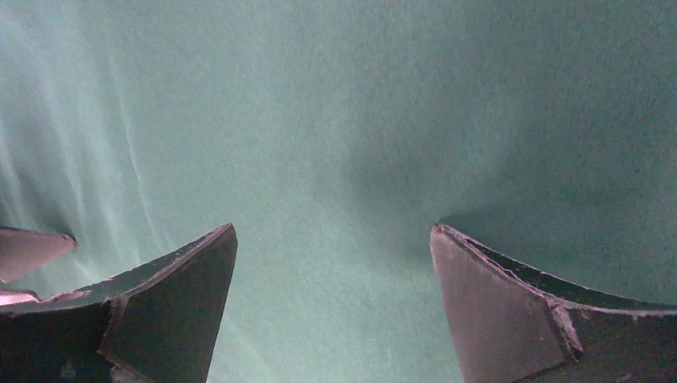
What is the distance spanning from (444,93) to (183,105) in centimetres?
15.1

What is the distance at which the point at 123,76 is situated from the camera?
22.1 centimetres

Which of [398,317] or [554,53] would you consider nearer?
[554,53]

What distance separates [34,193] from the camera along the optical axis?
0.356 metres

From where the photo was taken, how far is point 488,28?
11.8cm

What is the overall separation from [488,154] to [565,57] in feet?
0.126

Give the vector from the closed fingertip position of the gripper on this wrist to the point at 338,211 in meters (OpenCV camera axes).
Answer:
(0.003, -0.008, 0.019)

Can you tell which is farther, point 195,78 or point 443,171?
point 195,78

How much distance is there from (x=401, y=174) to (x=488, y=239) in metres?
0.043

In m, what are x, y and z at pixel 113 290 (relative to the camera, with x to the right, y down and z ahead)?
(-0.051, 0.022, 0.079)

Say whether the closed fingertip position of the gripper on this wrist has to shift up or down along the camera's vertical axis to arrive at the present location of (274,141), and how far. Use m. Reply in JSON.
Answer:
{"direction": "up", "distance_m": 0.043}

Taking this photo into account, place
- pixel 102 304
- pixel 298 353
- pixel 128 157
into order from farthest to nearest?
pixel 128 157, pixel 298 353, pixel 102 304

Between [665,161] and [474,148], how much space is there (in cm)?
5.5

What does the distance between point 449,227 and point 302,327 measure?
0.114 meters

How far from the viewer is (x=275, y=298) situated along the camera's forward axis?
0.210m

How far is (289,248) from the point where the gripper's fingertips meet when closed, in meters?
0.051

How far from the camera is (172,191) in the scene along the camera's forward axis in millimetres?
232

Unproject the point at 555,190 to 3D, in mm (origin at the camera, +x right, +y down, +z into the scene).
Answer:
(77, -1, 121)

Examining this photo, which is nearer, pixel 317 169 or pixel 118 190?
pixel 317 169

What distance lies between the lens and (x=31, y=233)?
33.3 cm

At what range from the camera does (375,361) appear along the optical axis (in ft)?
0.599

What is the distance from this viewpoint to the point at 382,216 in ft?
0.517

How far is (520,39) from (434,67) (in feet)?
0.096

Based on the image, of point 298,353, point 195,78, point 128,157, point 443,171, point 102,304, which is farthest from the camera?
point 128,157

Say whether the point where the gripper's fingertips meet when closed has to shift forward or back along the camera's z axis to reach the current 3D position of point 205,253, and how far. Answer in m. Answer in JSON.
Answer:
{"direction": "back", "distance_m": 0.036}

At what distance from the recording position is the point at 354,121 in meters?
0.152

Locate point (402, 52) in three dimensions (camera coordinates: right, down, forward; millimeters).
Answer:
(26, -55, 134)
